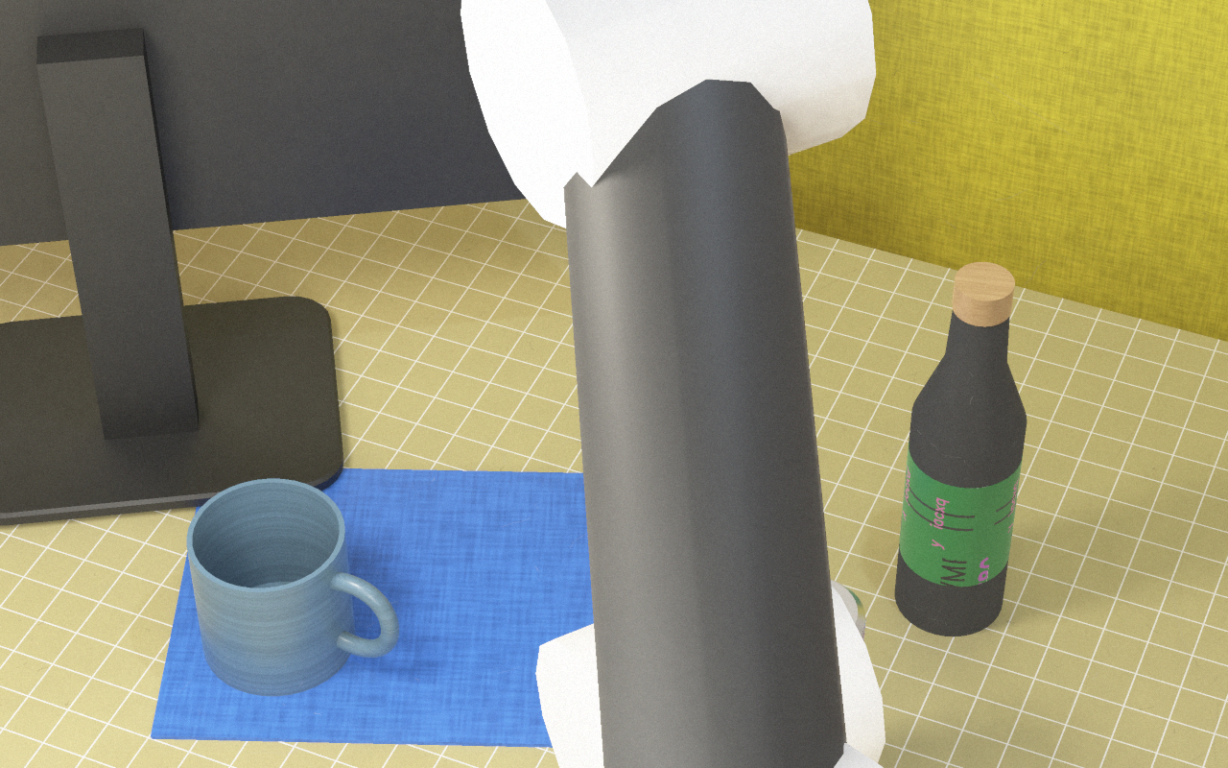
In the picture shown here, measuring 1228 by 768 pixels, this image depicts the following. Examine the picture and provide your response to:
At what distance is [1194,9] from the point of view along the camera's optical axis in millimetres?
1650

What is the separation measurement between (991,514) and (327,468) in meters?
0.391

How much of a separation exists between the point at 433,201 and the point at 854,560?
31.2 centimetres

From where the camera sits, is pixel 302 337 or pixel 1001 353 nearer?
pixel 1001 353

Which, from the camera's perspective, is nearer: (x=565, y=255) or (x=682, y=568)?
(x=682, y=568)

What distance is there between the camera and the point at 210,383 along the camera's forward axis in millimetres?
1642

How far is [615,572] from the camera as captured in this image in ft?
3.098

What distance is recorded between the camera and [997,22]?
1.714 metres

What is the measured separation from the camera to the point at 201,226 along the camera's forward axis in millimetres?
1544

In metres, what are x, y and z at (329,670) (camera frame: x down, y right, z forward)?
(0.154, -0.153, 1.481)

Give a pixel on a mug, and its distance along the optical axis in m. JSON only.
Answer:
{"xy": [285, 618], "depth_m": 1.436}

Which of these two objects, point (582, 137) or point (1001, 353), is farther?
point (1001, 353)

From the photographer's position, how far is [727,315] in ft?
3.144

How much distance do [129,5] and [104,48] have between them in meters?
0.027

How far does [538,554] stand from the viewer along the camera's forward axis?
5.090ft

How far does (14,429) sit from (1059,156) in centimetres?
67.6

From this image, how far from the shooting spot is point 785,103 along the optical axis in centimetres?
100.9

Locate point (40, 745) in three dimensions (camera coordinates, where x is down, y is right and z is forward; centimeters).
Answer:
(19.1, -30.3, 145.5)
